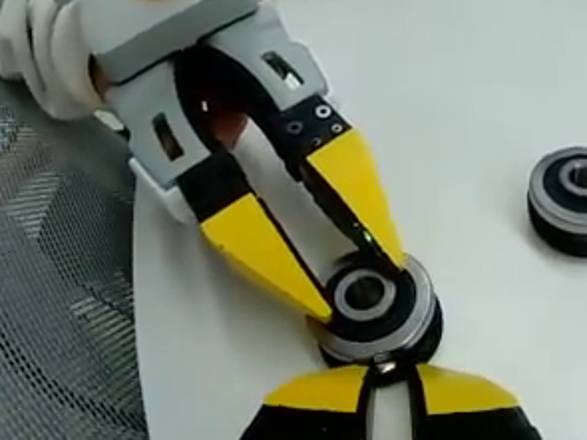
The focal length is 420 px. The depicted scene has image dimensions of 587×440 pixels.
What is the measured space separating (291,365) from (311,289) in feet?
0.118

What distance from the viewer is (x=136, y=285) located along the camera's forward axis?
0.203 meters

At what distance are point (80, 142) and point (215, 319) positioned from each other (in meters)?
0.199

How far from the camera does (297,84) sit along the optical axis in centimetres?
15.0

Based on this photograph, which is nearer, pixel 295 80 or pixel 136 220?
pixel 295 80

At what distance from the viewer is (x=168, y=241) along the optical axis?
21.8 centimetres

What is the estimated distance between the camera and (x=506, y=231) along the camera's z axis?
14.4 centimetres

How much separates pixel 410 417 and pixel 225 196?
0.089m

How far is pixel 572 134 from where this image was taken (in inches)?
6.39

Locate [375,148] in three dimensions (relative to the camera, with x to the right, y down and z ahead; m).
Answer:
(0.041, -0.036, 0.209)

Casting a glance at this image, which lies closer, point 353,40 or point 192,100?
point 192,100

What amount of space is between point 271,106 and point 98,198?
0.598ft

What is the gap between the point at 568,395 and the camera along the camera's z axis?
96mm

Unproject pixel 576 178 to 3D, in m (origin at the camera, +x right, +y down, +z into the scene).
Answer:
(0.099, -0.013, 0.125)

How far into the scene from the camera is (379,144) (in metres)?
0.210

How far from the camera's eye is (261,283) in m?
0.130

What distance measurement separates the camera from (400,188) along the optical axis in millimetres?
181

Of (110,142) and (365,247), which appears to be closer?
(365,247)

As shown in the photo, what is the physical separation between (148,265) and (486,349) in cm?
16.3

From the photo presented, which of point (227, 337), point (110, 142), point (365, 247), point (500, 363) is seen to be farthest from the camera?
point (110, 142)

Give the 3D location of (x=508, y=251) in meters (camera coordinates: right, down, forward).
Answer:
(0.077, 0.013, 0.138)

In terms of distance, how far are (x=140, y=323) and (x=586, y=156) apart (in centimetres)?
20.1

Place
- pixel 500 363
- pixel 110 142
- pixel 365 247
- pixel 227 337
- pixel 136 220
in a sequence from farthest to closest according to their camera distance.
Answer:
pixel 110 142 > pixel 136 220 > pixel 227 337 > pixel 365 247 > pixel 500 363
